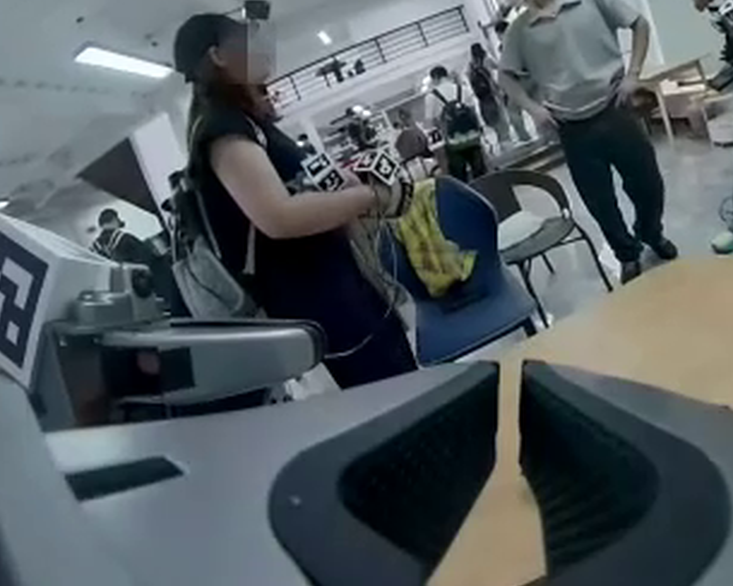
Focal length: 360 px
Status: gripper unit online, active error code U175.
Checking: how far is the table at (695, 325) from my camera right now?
0.53 metres

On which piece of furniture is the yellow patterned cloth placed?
On the blue chair

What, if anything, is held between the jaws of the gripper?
Nothing

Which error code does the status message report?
The reported error code is U175.

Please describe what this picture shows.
A wide, tilted view past a gripper's dark jaws shows an indoor room with a wooden surface, chairs and several people standing about.

